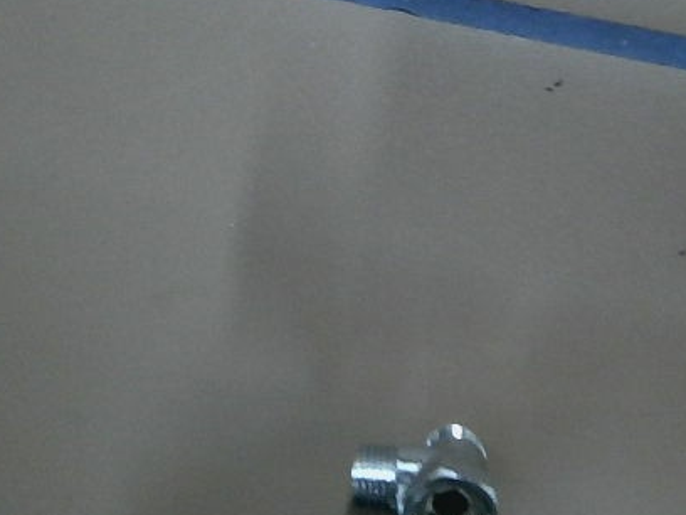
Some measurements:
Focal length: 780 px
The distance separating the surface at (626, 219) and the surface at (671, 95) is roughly 1.6 inches.
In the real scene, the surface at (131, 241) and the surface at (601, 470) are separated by 6.6 inches, point to point.
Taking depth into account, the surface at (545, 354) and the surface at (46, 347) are 6.4 inches apart.
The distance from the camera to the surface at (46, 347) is 10.4 inches.
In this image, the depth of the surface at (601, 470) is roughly 9.4 inches.
